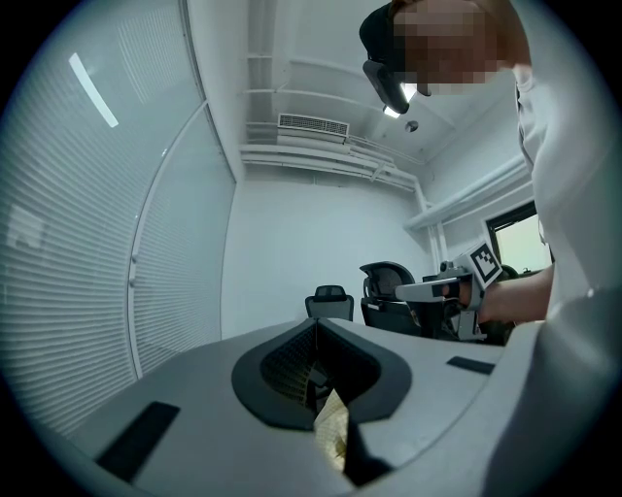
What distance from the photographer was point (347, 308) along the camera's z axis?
1459 millimetres

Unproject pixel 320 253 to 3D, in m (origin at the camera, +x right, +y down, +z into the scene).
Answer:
(0.098, 0.076, 1.971)

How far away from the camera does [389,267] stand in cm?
54.9

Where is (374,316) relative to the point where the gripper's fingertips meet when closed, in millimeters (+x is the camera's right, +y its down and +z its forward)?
(325, 319, 608)

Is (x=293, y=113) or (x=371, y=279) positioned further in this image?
(x=293, y=113)

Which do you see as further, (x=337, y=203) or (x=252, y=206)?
(x=337, y=203)

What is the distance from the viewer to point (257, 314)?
5.238 ft

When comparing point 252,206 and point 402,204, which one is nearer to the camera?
point 252,206

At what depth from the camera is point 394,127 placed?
1805 millimetres

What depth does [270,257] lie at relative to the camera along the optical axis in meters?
1.812

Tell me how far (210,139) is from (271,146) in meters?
0.899

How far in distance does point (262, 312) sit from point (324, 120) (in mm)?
2459

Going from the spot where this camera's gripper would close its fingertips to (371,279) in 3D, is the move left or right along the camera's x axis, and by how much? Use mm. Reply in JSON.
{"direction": "right", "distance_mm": 261}

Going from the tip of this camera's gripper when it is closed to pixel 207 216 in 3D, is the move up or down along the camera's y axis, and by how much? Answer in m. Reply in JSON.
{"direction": "up", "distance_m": 0.328}

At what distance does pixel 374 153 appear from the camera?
77.61 inches

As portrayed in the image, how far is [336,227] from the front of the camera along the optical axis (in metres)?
2.125

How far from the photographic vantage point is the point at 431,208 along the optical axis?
1.802m

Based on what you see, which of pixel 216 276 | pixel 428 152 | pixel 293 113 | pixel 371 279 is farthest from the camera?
pixel 428 152

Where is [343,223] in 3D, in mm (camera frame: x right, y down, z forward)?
(460, -369, 2166)

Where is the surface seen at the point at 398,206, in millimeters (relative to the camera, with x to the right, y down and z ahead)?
(1634, -800, 2509)

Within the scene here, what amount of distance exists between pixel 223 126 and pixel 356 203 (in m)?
2.082

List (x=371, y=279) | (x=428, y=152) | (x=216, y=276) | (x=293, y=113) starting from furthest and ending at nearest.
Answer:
1. (x=428, y=152)
2. (x=293, y=113)
3. (x=216, y=276)
4. (x=371, y=279)

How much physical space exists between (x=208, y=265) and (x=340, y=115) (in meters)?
2.644

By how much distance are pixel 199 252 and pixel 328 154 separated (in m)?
1.913

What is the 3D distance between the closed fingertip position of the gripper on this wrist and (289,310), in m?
1.772

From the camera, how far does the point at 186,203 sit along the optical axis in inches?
31.50

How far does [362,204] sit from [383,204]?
17.92 inches
